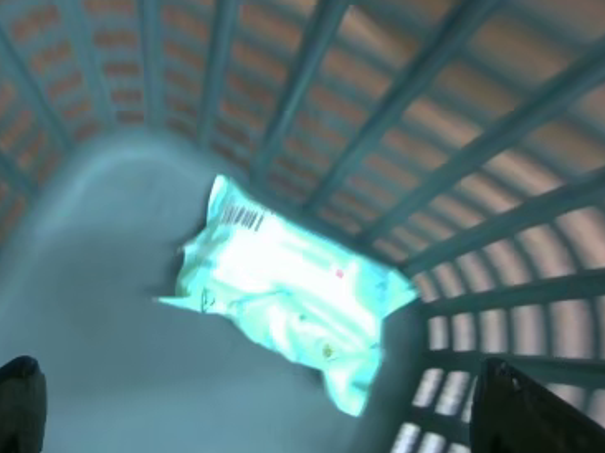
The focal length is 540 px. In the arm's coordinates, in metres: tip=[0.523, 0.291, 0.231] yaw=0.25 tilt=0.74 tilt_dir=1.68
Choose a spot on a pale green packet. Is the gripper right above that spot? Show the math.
Pale green packet: pixel (306, 295)
Where the gripper would land: (198, 363)
Offset right in the picture: about 0.052 m
Offset up in the picture: about 0.034 m
Picture right, in the arm's axes = (cos(yaw), sin(yaw)) = (cos(0.25), sin(0.25)) = (0.969, 0.247)
Picture up, in the arm's axes = (-sin(yaw), cos(yaw)) = (-0.247, 0.969)
Move = offset right * picture right + offset up * picture up = 0.052 * (0.969, 0.247) + 0.034 * (-0.247, 0.969) = (0.042, 0.046) m
Goal = tip + move = (0.523, 0.291) + (0.042, 0.046) = (0.565, 0.337) m
Distance to move = sqrt(0.042^2 + 0.046^2) = 0.062 m
Lined up (within 0.02 m)? 0.062 >= 0.02, so no
